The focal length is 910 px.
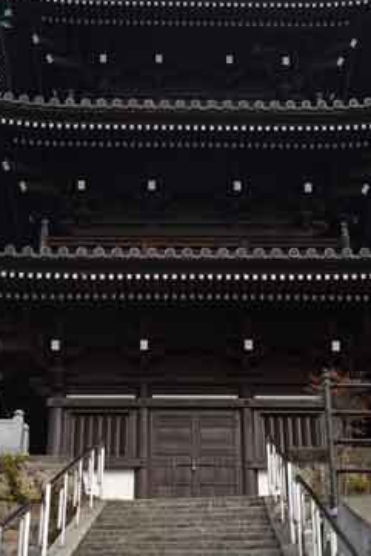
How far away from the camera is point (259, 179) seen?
19.6 metres

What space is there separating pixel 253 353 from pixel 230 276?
1.97 meters

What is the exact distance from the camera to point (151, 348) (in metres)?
17.2

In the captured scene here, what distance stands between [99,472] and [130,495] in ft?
5.19

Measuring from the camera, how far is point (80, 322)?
17223mm

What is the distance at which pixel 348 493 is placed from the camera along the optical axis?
11750 mm

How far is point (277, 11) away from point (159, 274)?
25.0ft

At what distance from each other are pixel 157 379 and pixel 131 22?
8.26 m

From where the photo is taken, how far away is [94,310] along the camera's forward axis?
17.1m

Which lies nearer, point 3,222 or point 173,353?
point 173,353

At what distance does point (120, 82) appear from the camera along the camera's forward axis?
2114 centimetres

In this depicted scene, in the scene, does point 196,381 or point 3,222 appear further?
point 3,222

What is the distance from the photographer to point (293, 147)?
1893cm

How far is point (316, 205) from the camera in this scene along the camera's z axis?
65.0ft

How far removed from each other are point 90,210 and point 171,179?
188 cm

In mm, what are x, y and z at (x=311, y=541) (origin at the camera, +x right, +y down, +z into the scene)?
(1248, 2576, 9356)

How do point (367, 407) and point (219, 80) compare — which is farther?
point (219, 80)

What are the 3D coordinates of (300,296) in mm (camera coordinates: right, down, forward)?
(2051, 305, 16328)

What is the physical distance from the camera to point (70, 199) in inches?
768

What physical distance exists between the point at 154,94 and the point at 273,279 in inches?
271

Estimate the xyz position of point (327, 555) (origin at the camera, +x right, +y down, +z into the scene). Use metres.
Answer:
(1.33, 2.57, 8.88)
